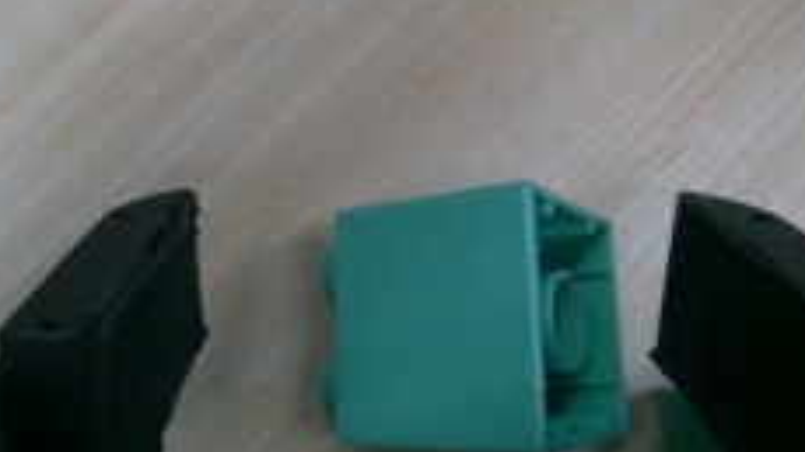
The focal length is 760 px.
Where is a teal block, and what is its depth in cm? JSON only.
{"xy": [467, 275], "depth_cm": 8.2}
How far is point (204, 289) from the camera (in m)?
0.115
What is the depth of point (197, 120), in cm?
12.0
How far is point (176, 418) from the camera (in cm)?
11.0
